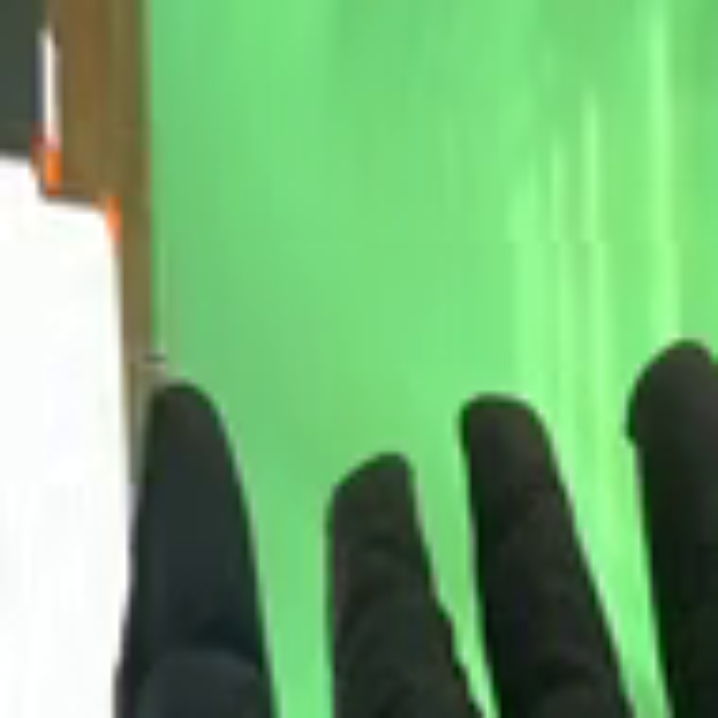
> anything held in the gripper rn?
No, I can't see anything held between the fingers.
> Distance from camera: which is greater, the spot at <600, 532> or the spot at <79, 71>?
the spot at <600, 532>
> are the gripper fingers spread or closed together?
spread apart
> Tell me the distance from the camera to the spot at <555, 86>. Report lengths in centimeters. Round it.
124cm
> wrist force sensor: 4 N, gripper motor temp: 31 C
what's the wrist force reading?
The wrist force sensor reads 4 N.
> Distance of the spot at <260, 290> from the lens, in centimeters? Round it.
133cm
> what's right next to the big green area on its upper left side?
A brown strip runs along the green area's left edge.
